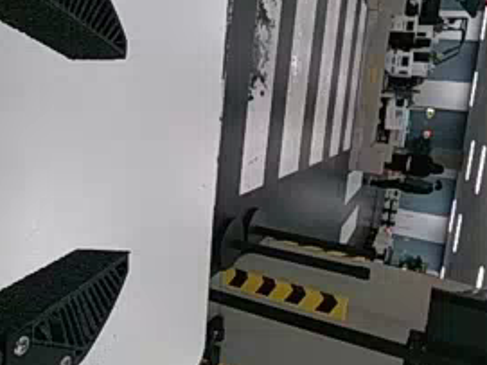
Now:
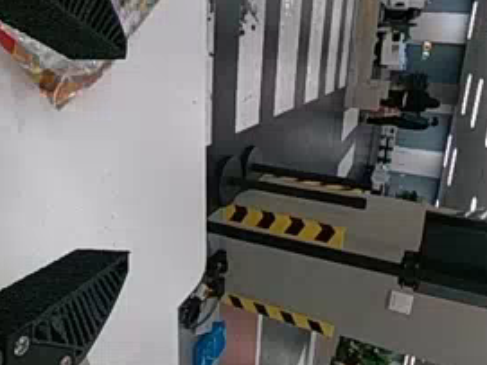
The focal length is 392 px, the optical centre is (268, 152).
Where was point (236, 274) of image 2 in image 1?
[232, 344]
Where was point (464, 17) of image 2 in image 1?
[465, 85]
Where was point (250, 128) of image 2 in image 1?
[254, 190]
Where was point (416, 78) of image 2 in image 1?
[419, 142]
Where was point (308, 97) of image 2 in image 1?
[312, 161]
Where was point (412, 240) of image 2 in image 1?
[418, 317]
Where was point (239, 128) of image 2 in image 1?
[243, 190]
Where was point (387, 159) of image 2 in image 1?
[390, 222]
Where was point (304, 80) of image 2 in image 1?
[309, 143]
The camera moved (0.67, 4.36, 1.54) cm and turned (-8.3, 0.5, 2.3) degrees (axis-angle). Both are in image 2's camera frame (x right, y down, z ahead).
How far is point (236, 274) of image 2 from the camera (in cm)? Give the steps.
In image 1: (232, 344)
Lens distortion: small
With the camera's turn undone = (232, 344) rotated by (8.3, -0.5, -2.3) degrees = (237, 279)
Disparity in y = 279 - 274 = 5 px, too small to triangulate
Estimated depth ≈ 258.7 cm
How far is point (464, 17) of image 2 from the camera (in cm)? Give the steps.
In image 1: (465, 85)
Lens distortion: small
With the camera's turn undone = (465, 85) rotated by (8.3, -0.5, -2.3) degrees = (464, 17)
Disparity in x = 464 - 464 = 0 px, too small to triangulate
Estimated depth ≈ 1167.3 cm
